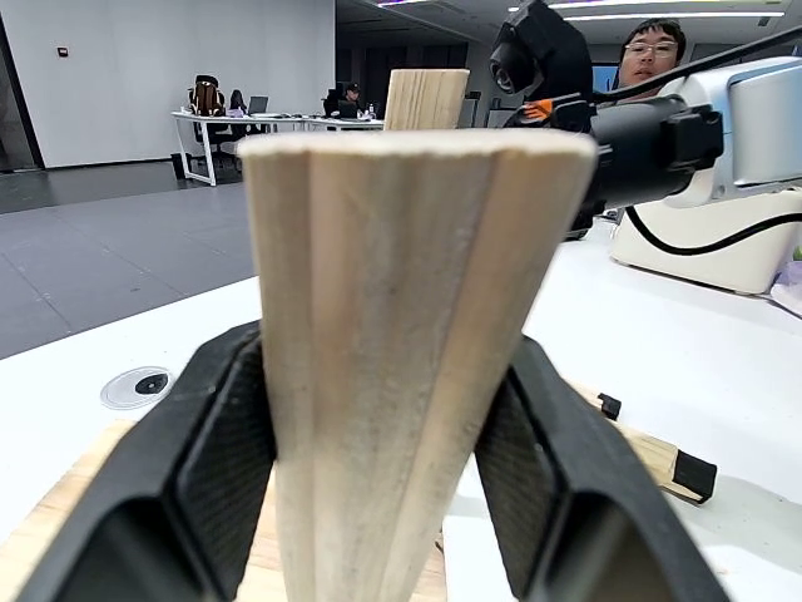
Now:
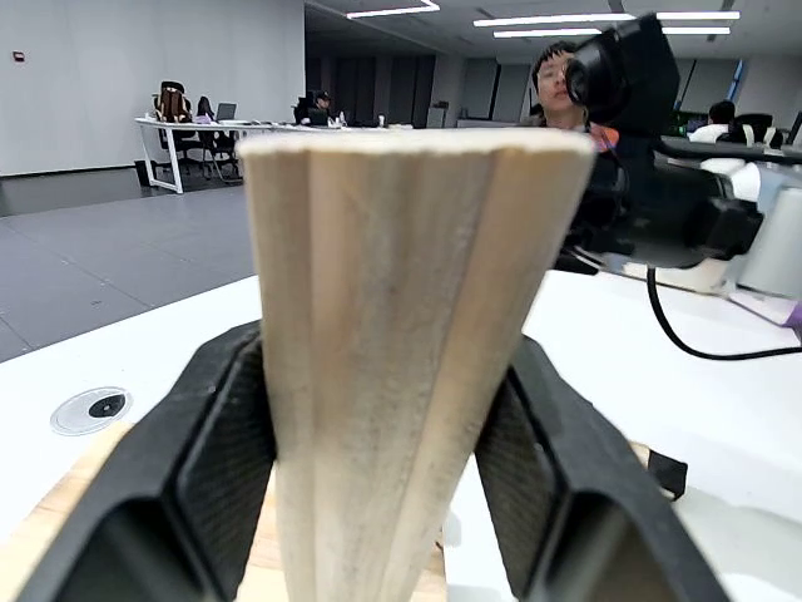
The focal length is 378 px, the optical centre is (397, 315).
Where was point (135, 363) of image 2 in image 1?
[178, 344]
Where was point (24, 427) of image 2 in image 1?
[74, 401]
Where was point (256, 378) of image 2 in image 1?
on the gripper
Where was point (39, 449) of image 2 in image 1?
[88, 423]
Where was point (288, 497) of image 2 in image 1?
on the gripper
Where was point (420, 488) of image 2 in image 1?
on the gripper
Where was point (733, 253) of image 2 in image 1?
moved
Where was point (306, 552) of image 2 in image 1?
on the gripper
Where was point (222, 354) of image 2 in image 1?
on the gripper
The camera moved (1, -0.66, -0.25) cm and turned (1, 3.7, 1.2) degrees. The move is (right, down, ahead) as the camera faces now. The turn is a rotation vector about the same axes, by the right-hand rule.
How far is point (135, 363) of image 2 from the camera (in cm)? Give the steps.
In image 1: (178, 344)
Lens distortion: small
Without the rotation = (178, 344) rotated by (-1, -3.7, -1.2) degrees = (144, 357)
Shift in x = 144 - 135 = 9 px, too small to triangulate
Depth ≈ 39.0 cm
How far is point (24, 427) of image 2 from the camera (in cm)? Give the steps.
In image 1: (74, 401)
Lens distortion: small
Without the rotation = (74, 401) rotated by (-1, -3.7, -1.2) degrees = (30, 421)
Shift in x = 30 - 24 = 6 px, too small to triangulate
Depth ≈ 30.3 cm
